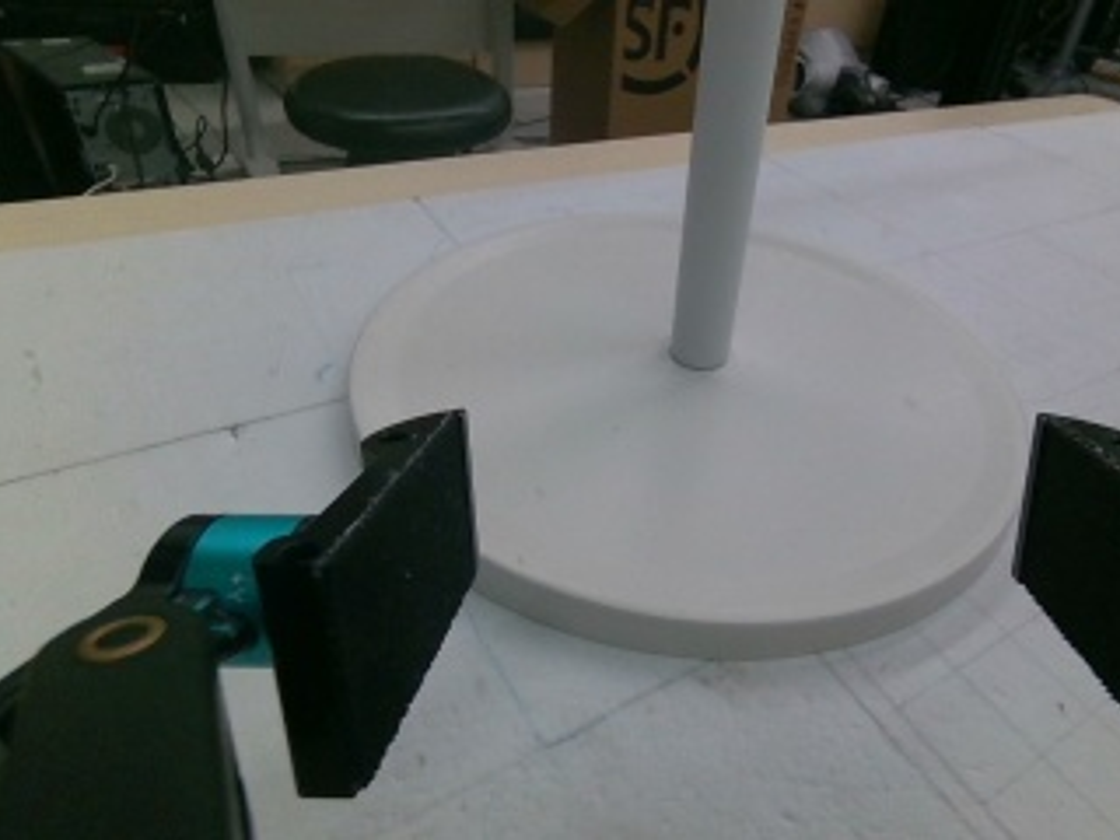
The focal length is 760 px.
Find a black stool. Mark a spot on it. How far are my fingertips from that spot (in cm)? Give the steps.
Where the fingertips would meet: pixel (737, 470), depth: about 11.4 cm
Black stool: pixel (386, 106), depth: about 102.9 cm
Ahead = object depth - fingertip depth = 102.9 - 11.4 = 91.5 cm
Right of the fingertips: about -39.8 cm
Down from the fingertips: about -43.5 cm
Straight-line distance = sqrt(ahead^2 + right^2 + down^2) = sqrt(91.5^2 + (-39.8)^2 + (-43.5)^2) = 108.9 cm
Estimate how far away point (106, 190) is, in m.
1.317
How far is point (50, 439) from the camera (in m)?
0.200
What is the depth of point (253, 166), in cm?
166.8
